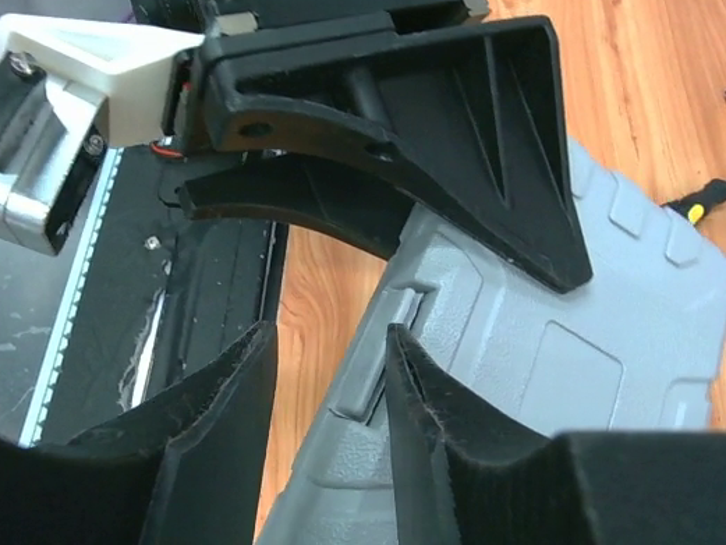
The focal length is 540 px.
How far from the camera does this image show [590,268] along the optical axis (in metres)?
0.168

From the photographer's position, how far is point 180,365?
33.4cm

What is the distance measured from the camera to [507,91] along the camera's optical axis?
6.37 inches

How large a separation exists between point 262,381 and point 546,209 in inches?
3.86

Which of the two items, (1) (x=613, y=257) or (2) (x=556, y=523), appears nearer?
(2) (x=556, y=523)

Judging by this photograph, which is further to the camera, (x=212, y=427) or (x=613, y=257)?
(x=613, y=257)

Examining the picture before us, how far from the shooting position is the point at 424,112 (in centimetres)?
14.9

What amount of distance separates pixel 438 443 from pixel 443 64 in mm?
115

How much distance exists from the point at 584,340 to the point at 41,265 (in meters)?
0.343

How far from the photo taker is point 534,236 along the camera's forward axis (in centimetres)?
15.9

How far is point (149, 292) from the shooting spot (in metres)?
0.351

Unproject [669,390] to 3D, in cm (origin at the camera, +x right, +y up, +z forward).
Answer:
(10.0, -3.9, 17.7)

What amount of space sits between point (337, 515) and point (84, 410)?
9.68 inches

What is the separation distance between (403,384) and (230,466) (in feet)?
0.109

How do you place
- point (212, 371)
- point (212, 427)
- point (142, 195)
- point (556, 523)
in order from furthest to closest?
point (142, 195) > point (212, 371) > point (212, 427) > point (556, 523)

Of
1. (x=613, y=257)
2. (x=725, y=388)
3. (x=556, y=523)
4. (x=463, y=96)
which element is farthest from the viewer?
(x=725, y=388)

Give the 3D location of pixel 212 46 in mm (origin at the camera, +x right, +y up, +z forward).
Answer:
(-32, 48, 115)

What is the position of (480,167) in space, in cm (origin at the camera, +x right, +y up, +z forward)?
(3.3, 3.0, 15.5)

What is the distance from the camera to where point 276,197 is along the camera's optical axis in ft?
0.634

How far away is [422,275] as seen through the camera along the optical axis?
6.23 inches

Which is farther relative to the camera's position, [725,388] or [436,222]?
[725,388]

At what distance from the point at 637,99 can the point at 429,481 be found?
1.464 ft

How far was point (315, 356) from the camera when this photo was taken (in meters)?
0.338
